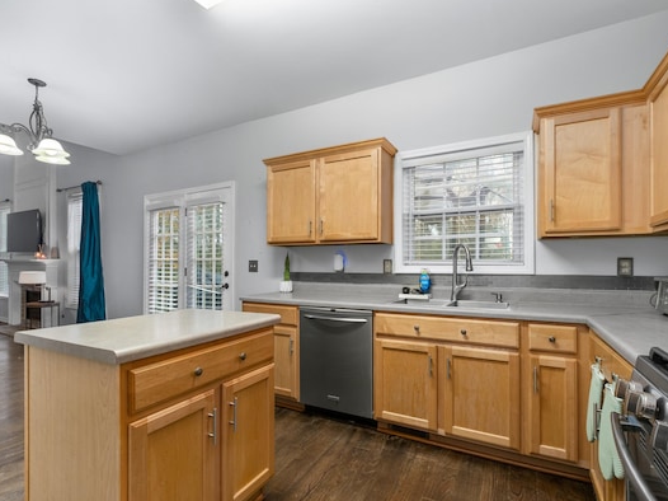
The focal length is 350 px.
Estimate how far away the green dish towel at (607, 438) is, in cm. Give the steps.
Edge pixels: (609, 383), (611, 479)
True span ≈ 34.5 cm
Span in pixels = √((611 - 609)² + (479 - 383)²) = 96 px
Depth = focal length · true span / span in pixels = 350 · 34.5 / 96 = 125.8 cm
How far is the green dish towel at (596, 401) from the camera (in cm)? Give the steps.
Edge pixels: (599, 361), (590, 442)
True span ≈ 34.2 cm
Span in pixels = √((599 - 590)² + (442 - 361)²) = 81 px
Depth = focal length · true span / span in pixels = 350 · 34.2 / 81 = 147.8 cm
